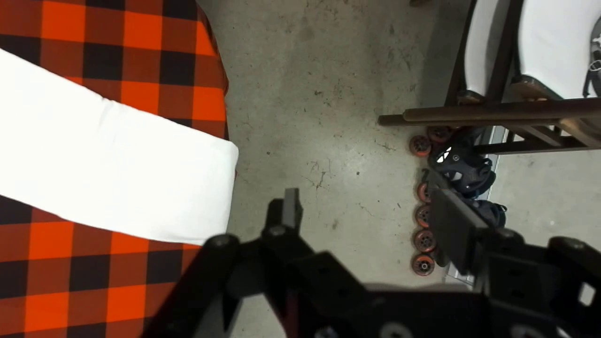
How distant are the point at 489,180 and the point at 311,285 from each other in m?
1.496

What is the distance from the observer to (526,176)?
5.205 feet

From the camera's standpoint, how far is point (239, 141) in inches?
46.11

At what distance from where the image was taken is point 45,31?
1.208ft

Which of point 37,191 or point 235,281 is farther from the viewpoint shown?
point 37,191

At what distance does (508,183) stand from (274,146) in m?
1.099

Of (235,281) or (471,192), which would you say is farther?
(471,192)

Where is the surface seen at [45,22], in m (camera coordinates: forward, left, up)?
(0.368, 0.270, 0.156)

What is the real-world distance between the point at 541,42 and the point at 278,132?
771 millimetres

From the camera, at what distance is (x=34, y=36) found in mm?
365

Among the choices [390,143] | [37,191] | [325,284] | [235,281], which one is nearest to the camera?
[325,284]

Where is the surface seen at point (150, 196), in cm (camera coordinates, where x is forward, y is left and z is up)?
(40.4, 17.4, -3.3)

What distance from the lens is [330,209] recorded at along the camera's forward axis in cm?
128.3

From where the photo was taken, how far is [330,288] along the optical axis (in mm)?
88

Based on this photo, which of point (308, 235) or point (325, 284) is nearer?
point (325, 284)

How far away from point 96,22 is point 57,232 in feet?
0.770

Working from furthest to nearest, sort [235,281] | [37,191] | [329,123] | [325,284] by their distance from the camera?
[329,123], [37,191], [235,281], [325,284]

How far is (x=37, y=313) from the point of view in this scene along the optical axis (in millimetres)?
373

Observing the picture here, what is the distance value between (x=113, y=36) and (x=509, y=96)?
88.3 centimetres

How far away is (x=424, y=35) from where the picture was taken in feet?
4.538

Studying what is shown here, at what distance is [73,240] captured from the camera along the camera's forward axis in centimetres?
38.2

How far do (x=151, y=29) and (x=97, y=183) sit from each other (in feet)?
0.611

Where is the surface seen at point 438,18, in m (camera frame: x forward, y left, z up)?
(1.398, -0.565, 0.612)
